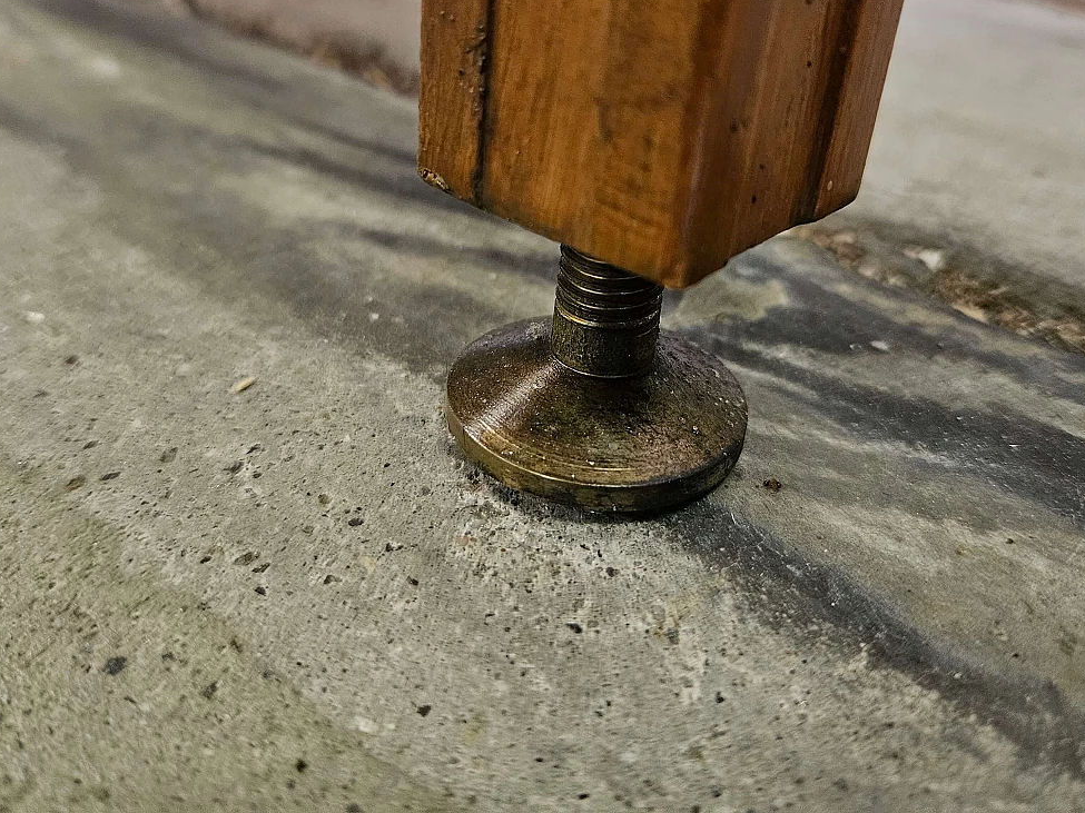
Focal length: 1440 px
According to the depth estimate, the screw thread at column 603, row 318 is 151 millimetres from the camera.
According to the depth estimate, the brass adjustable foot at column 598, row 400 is 154 millimetres from the camera.
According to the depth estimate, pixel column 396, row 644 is 132 millimetres from the camera.
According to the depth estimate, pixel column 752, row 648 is 134 millimetres from the camera.
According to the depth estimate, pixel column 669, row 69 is 122 millimetres from the camera.
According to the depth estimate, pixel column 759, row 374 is 176 millimetres from the camera.
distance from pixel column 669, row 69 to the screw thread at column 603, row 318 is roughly 36 millimetres
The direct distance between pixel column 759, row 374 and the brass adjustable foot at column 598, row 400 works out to 31 millimetres.
